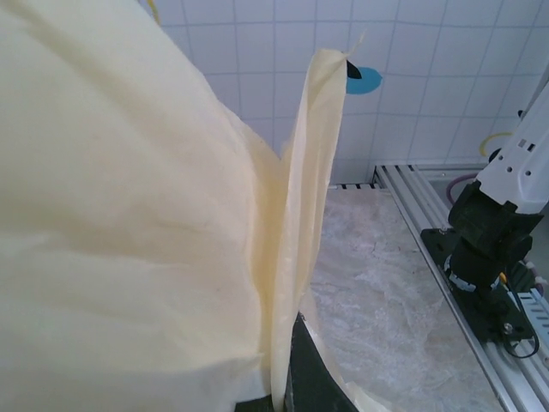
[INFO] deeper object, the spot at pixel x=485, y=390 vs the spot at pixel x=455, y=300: the spot at pixel x=455, y=300
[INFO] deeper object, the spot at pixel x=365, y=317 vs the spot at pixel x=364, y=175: the spot at pixel x=364, y=175
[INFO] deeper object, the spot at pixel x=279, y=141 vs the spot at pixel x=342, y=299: the spot at pixel x=279, y=141
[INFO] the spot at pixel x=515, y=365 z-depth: 38.7 centimeters
